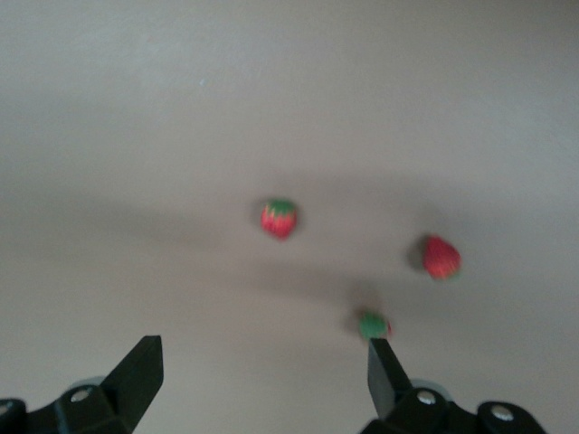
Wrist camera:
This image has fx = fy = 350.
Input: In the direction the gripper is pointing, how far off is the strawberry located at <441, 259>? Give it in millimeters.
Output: 139 mm
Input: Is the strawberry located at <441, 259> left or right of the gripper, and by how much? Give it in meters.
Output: right 0.141 m
